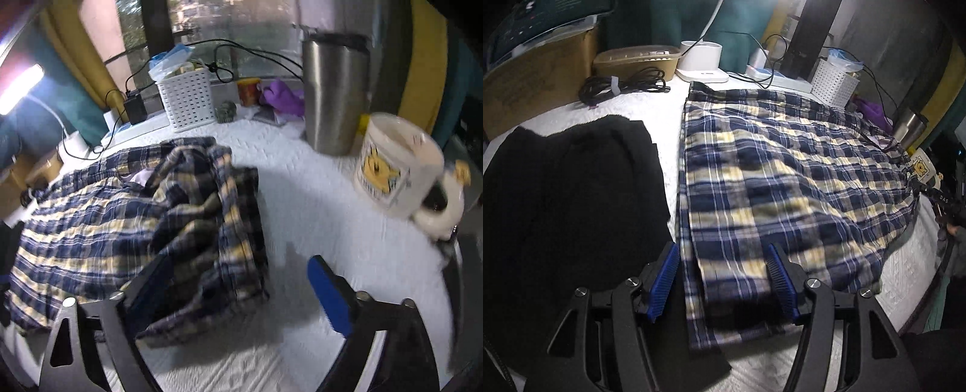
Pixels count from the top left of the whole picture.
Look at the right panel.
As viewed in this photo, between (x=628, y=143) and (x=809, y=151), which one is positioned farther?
(x=809, y=151)

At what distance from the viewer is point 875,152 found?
252 millimetres

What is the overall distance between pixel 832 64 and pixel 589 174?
0.543m

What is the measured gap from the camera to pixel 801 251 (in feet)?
0.401

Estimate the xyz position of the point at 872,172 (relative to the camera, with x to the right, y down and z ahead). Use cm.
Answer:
(22.9, -3.7, 21.9)

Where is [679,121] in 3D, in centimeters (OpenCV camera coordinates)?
(-5.7, -9.5, 21.8)

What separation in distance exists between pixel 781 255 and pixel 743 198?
5.6cm

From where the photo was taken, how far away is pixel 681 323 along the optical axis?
95 mm

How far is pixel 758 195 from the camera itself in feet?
0.475

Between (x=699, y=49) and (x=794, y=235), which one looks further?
(x=699, y=49)

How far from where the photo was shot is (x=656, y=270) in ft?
0.284

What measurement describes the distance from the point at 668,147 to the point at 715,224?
0.350 ft

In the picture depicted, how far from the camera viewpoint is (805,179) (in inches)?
6.35

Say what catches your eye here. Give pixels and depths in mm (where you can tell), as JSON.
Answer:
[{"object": "black garment", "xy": [567, 192], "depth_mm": 116}, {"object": "cable", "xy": [625, 83]}, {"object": "pants", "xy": [785, 168], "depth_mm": 162}]

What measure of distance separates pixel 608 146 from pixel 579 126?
7.4 cm

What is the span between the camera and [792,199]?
14.2 centimetres

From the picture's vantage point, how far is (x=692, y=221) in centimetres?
13.1

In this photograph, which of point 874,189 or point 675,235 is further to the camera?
point 874,189
